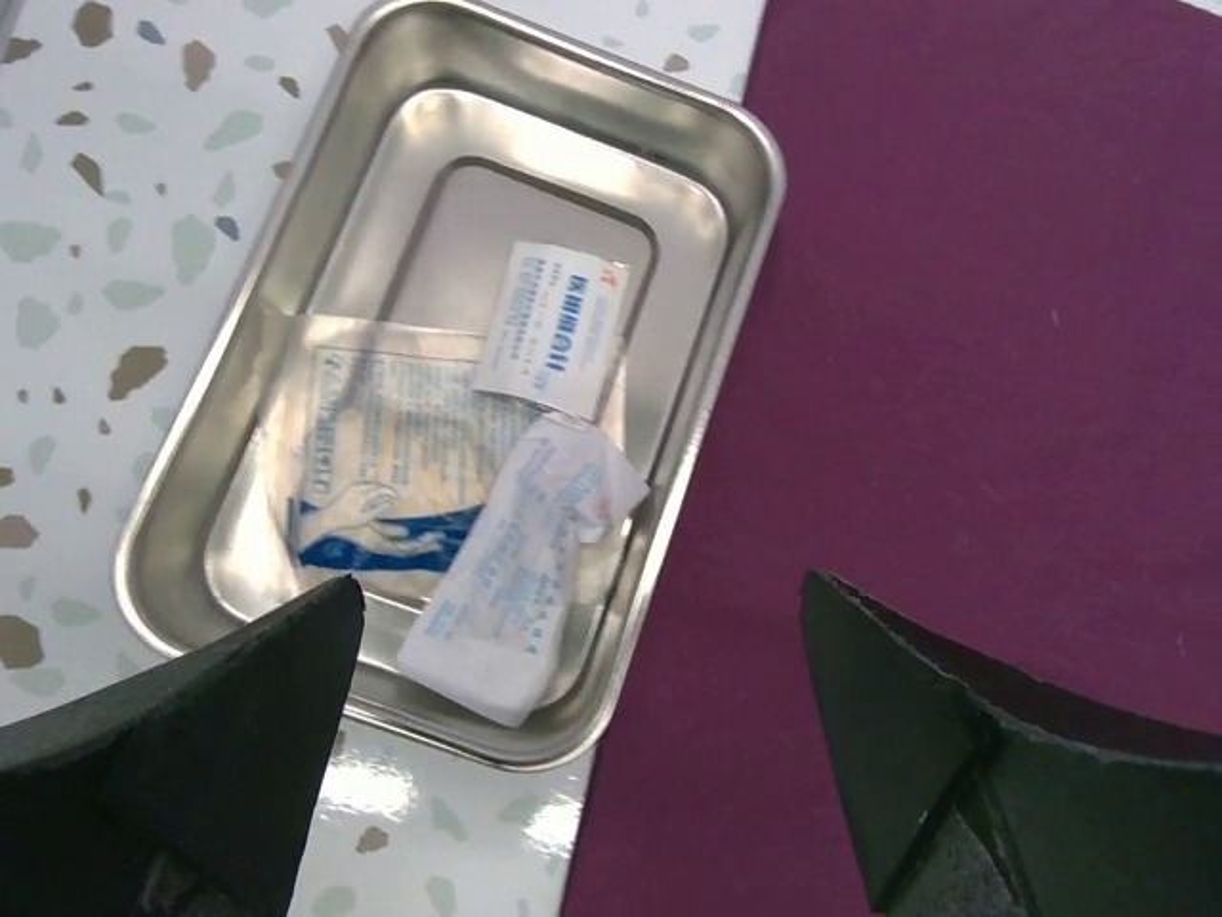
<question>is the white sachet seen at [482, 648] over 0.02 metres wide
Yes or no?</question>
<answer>yes</answer>
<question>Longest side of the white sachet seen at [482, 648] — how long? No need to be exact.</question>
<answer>0.11 metres</answer>
